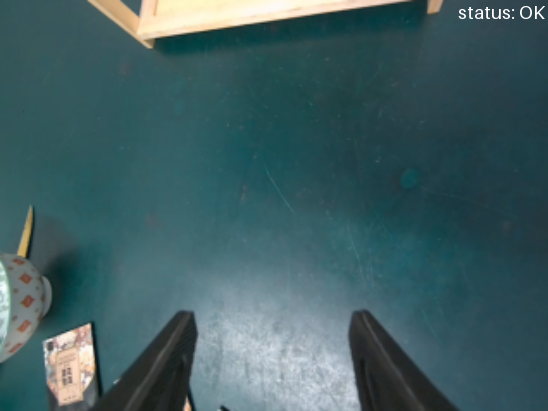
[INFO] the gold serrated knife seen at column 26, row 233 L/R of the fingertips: left
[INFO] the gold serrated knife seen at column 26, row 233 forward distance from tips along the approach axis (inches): 8
